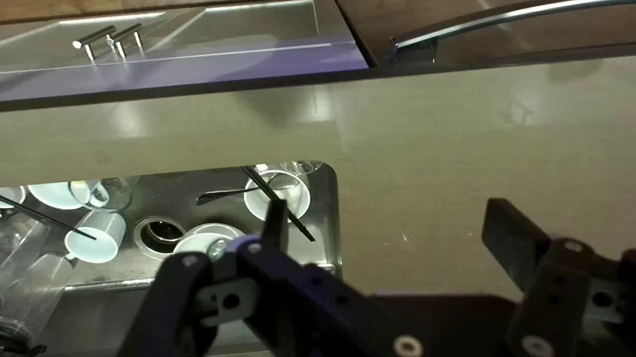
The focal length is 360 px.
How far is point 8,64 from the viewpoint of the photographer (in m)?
0.62

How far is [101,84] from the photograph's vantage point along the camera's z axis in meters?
0.52

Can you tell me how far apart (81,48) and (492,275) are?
806 mm

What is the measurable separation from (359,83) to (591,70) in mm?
252

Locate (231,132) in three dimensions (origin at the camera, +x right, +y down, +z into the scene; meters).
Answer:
(-0.102, -0.055, 0.420)

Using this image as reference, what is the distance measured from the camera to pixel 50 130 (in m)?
0.41

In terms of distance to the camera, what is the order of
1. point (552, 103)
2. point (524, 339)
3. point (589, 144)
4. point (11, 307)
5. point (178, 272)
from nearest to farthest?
point (524, 339) < point (178, 272) < point (552, 103) < point (589, 144) < point (11, 307)

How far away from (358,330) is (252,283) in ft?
0.15

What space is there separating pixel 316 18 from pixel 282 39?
0.14 meters

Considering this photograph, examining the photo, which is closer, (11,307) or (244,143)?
(244,143)

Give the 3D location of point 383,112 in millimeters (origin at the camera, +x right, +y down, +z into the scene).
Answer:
(73, -76, 415)

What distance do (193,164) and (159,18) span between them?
1.784ft

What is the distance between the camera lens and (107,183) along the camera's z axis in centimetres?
64.1

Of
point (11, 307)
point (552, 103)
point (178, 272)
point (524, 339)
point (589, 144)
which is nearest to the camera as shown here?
point (524, 339)

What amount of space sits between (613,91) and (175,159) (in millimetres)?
509

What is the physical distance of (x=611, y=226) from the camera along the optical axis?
1.730ft

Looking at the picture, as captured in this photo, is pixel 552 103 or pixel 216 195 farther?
pixel 216 195

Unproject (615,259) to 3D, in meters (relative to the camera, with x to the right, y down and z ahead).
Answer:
(0.455, 0.123, 0.562)

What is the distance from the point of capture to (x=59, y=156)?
1.406 ft

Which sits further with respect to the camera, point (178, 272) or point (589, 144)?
point (589, 144)

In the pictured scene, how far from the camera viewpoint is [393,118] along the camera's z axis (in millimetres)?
419

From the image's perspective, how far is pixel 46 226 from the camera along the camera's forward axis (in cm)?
69.6

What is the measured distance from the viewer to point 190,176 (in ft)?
2.24
